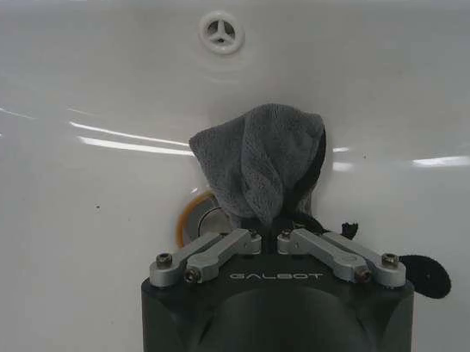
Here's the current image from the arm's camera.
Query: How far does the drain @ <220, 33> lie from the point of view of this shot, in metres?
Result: Its depth is about 0.214 m.
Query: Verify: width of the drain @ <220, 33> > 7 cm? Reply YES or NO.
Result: NO
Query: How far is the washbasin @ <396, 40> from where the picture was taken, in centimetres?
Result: Close to 19.6 cm.
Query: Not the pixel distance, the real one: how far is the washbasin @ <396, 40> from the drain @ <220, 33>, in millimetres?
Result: Around 107 mm.
